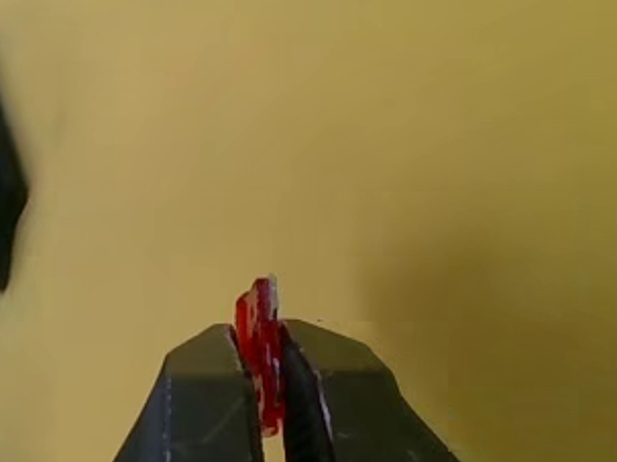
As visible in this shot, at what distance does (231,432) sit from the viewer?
70 mm

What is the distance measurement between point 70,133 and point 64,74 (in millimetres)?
14

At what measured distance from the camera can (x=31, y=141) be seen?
190 mm

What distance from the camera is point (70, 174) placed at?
17.5 centimetres

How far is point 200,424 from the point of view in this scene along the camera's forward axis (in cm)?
7.0

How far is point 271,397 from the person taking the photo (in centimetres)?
9.4

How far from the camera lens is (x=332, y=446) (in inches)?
2.81

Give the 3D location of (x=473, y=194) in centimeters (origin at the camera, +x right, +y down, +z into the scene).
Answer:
(1.9, -0.4, 9.8)

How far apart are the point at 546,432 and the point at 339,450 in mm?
29

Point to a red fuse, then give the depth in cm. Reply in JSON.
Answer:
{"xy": [253, 326], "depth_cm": 10.0}

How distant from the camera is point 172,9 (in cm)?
14.7

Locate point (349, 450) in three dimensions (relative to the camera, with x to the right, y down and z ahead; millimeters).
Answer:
(4, 20, 71)

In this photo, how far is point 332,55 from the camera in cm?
11.7
